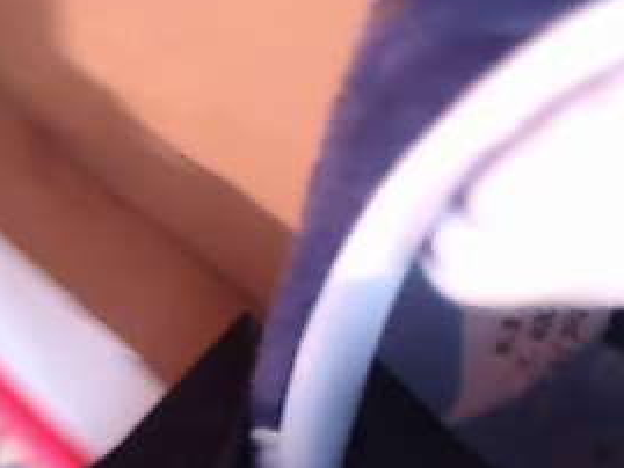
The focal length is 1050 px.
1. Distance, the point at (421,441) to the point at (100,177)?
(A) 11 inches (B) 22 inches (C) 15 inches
(A) 11 inches
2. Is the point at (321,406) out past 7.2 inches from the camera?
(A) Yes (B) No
(B) No
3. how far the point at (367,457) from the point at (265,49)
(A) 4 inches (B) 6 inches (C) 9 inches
(C) 9 inches
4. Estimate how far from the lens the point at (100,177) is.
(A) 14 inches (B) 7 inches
(A) 14 inches
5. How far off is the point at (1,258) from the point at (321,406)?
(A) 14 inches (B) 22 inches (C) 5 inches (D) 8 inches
(D) 8 inches
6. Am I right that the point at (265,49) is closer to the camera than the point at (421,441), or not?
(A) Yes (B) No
(B) No
